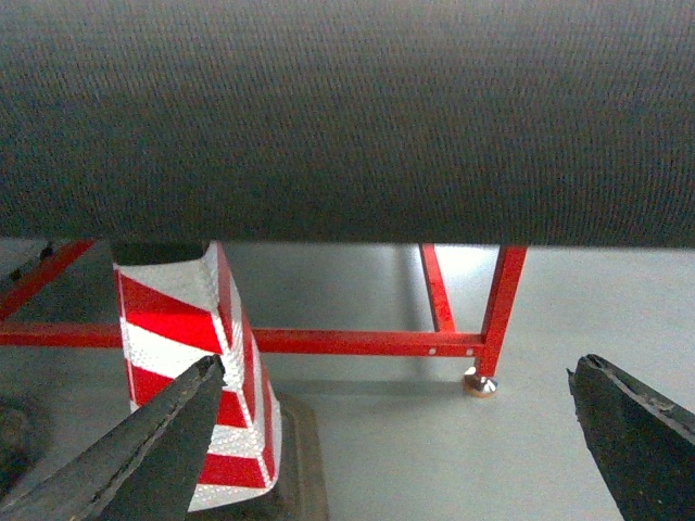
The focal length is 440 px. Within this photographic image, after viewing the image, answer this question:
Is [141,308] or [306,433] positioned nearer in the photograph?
[141,308]

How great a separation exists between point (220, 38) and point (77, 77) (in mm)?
37

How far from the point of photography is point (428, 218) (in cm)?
11.8

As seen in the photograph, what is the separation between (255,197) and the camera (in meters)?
0.117

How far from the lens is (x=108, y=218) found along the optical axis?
0.409 ft

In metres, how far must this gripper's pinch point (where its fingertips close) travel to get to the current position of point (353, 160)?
0.052

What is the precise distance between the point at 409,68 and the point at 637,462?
94mm

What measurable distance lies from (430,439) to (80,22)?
0.928m

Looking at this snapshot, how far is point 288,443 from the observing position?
829 mm

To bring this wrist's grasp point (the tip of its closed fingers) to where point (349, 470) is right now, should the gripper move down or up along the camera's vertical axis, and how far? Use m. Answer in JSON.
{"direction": "down", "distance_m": 0.368}

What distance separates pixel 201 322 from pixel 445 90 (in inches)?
19.54

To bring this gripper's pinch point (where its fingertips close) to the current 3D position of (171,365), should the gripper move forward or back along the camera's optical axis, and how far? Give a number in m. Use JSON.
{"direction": "forward", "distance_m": 0.452}

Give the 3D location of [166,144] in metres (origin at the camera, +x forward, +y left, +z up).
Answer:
(0.110, 0.048, 0.032)

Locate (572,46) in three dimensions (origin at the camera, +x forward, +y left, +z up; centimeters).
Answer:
(10.2, -5.1, 5.3)

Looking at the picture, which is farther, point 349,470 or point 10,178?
point 349,470

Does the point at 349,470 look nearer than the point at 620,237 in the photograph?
No

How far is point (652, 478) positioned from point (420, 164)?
0.264ft

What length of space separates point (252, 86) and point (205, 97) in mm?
12

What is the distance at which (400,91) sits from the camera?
0.337ft

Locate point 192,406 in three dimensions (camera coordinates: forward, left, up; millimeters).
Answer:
(83, 31, -27)

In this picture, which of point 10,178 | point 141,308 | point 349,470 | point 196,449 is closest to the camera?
point 196,449

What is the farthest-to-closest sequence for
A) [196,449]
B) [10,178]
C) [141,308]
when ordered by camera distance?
1. [141,308]
2. [10,178]
3. [196,449]

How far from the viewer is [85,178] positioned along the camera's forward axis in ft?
0.381

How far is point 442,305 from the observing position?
41.80 inches

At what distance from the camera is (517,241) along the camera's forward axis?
127mm

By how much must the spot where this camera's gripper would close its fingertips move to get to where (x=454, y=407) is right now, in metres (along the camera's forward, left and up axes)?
(0.876, -0.214, -0.290)

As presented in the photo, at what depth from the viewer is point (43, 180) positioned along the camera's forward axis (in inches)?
4.58
